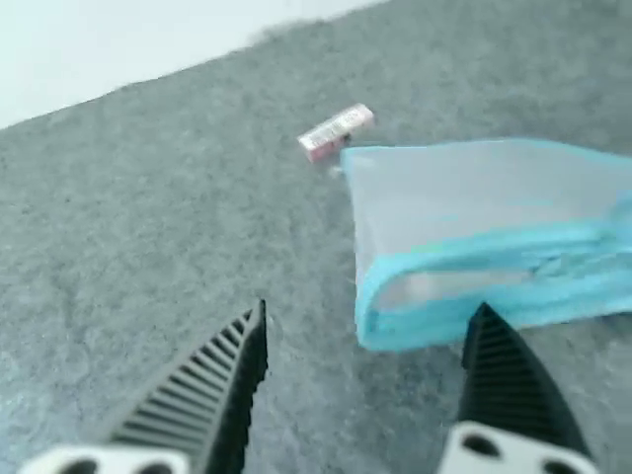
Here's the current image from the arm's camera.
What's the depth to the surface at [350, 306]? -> 25.8 centimeters.
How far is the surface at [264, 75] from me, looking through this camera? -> 36.2 centimeters.
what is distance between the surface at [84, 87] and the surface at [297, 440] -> 36.7 centimeters.
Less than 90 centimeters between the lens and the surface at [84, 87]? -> Yes.
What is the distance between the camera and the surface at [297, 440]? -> 23.1 centimeters.
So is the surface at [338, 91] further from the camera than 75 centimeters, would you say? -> No.
